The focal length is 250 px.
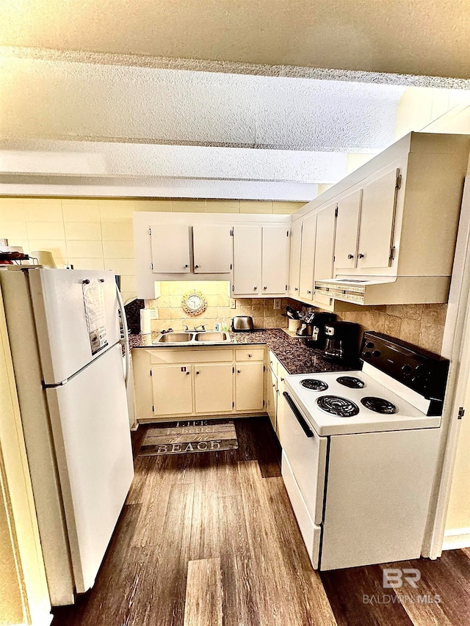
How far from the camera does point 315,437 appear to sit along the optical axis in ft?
4.37

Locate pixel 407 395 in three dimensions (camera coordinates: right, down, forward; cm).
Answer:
(105, 50, 153)

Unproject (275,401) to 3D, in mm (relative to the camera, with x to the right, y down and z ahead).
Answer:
(398, 883, 2500)

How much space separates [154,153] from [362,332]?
2295 millimetres

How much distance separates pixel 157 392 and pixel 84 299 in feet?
5.48

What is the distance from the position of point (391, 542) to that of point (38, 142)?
332 cm

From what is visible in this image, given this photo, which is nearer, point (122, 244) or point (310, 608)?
point (310, 608)

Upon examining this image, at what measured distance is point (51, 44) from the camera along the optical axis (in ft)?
2.78

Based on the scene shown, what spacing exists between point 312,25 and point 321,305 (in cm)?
164

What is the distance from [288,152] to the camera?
220 centimetres

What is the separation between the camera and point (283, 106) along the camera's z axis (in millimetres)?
1427

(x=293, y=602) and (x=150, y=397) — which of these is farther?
(x=150, y=397)

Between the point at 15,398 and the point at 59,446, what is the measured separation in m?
0.29

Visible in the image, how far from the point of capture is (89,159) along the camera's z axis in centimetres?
209

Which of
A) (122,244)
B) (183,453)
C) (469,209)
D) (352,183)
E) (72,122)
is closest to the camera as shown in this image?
(469,209)

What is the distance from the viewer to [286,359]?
7.35 feet

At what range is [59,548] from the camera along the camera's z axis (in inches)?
47.7

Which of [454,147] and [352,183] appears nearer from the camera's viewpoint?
[454,147]

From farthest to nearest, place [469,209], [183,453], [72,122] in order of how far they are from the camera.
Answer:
1. [183,453]
2. [72,122]
3. [469,209]

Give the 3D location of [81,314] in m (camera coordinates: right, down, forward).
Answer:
(-0.79, 0.01, 1.29)

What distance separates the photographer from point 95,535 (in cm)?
134

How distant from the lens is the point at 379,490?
137 centimetres

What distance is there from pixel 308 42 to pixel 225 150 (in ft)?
4.51
